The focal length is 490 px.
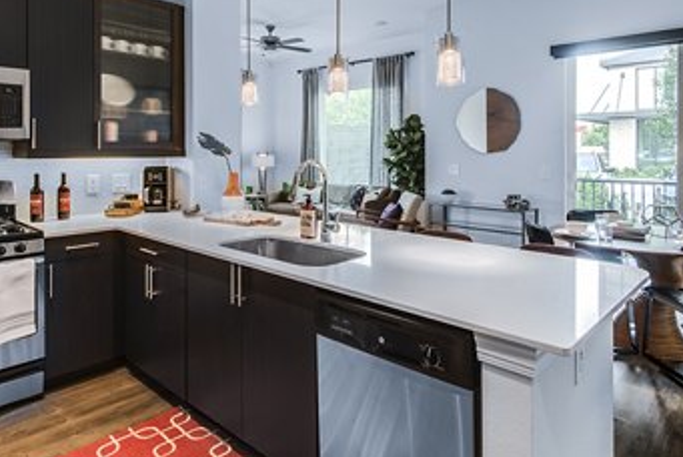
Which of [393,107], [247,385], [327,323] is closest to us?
[327,323]

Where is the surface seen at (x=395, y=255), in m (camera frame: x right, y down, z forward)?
(0.23, 0.11, 2.24)

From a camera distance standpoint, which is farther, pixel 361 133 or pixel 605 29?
pixel 361 133

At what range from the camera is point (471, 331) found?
55.7 inches

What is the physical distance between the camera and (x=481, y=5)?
17.6ft

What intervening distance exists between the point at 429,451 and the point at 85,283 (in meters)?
2.19

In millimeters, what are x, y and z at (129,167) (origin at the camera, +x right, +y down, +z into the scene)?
(-1583, -463, 3521)

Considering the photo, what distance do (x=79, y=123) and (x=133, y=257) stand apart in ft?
3.15

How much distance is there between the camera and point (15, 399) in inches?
103

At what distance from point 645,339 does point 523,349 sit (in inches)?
108

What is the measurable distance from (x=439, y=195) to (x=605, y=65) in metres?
2.21

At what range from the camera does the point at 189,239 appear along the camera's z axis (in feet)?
8.29

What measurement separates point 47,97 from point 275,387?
2.24 meters

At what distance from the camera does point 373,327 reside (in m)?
1.67

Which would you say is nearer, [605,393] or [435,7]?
[605,393]

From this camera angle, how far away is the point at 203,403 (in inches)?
98.1

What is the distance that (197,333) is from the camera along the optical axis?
2.45 meters

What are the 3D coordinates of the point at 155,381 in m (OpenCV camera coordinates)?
(-1.09, 0.86, 2.92)

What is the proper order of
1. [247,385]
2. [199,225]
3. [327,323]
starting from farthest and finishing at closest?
1. [199,225]
2. [247,385]
3. [327,323]

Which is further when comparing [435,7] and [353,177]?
[353,177]

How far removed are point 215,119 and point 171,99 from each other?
35cm

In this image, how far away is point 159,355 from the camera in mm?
2751

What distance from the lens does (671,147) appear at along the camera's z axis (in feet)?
15.6
